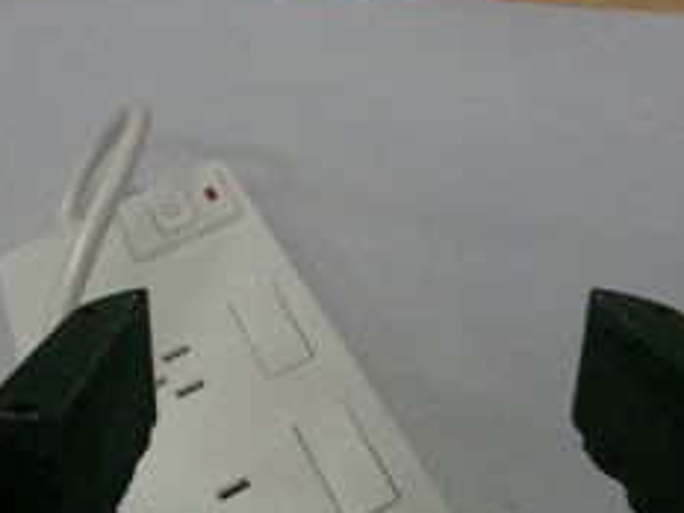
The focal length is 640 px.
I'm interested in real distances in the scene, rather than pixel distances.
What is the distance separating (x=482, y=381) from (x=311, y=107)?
147mm

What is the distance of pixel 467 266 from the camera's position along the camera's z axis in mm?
215

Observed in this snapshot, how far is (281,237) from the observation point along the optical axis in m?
0.232

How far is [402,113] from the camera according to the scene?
270mm

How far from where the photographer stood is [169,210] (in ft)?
0.686

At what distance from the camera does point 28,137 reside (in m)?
0.290

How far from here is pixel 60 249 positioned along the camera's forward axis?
0.678 ft

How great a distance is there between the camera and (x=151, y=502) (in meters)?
0.148

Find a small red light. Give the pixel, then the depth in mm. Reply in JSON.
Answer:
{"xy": [210, 196], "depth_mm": 211}

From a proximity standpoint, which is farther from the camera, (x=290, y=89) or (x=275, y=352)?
(x=290, y=89)

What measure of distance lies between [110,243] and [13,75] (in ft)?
0.587

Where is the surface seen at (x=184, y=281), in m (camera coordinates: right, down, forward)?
(-0.048, 0.008, 0.191)

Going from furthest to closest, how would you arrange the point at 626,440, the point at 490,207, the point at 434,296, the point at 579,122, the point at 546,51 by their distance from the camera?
the point at 546,51 > the point at 579,122 > the point at 490,207 > the point at 434,296 > the point at 626,440

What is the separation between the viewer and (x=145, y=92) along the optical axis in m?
0.301

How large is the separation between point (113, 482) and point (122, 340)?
1.8 centimetres

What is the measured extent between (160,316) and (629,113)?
0.631 ft

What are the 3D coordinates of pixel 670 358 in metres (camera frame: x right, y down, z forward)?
(0.039, 0.012, 0.078)

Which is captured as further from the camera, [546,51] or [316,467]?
[546,51]
